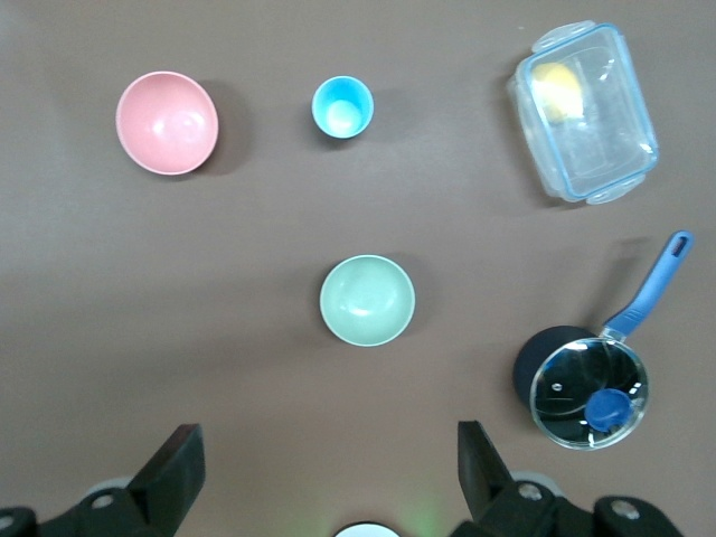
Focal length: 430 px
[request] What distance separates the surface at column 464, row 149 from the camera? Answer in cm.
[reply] About 63.9 cm from the camera.
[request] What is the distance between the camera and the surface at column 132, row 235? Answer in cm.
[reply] The camera is 65.3 cm from the surface at column 132, row 235.
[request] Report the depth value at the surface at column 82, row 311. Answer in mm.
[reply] Maybe 671 mm.
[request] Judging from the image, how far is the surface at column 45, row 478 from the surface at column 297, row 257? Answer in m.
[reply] Roughly 0.566 m.
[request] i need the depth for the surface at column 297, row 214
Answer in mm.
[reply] 653 mm or so.
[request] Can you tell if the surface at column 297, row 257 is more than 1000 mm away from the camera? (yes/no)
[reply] no
